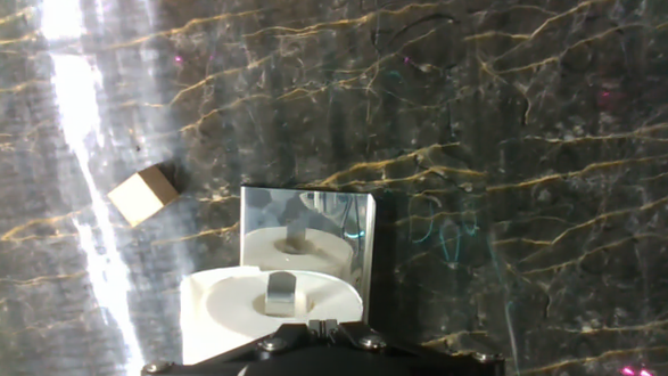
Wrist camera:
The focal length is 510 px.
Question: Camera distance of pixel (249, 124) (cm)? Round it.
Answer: Pixel (249, 124) sits about 38 centimetres away.

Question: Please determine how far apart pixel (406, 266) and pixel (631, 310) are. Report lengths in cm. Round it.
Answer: Close to 17 centimetres.

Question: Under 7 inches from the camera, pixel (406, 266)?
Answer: Nope.

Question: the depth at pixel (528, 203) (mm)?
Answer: It's about 376 millimetres away.

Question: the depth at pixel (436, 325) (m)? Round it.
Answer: I'd estimate 0.40 metres.

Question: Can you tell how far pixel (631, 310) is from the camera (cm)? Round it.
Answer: 39 centimetres.

